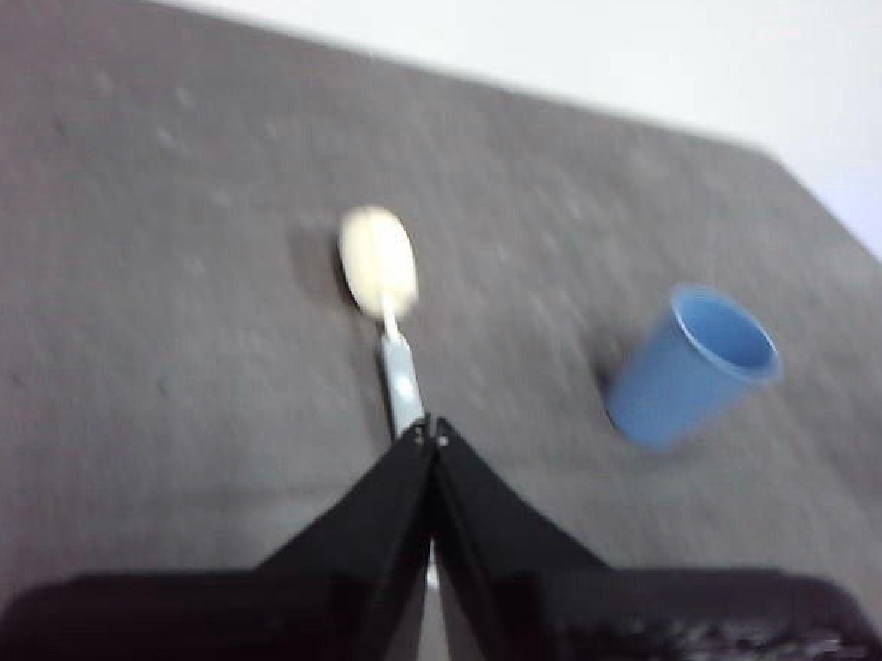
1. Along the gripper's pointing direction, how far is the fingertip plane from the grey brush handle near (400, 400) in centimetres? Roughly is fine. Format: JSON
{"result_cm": 27}
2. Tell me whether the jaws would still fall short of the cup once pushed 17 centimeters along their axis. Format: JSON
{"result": true}
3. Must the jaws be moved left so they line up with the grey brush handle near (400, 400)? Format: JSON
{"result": true}
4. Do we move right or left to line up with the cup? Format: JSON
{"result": "right"}
